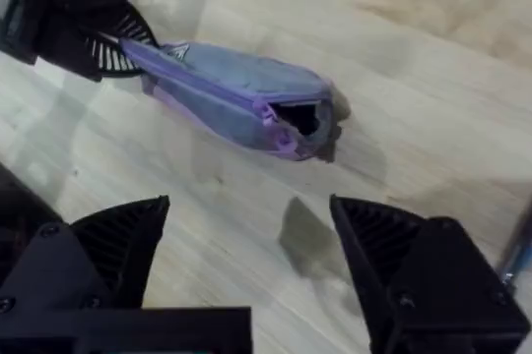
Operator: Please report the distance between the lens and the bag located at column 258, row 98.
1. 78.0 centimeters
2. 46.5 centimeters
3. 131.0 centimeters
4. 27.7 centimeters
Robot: 4.
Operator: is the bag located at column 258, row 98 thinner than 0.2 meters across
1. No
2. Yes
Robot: 2.
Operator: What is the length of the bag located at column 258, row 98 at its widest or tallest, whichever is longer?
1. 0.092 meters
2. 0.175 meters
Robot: 2.
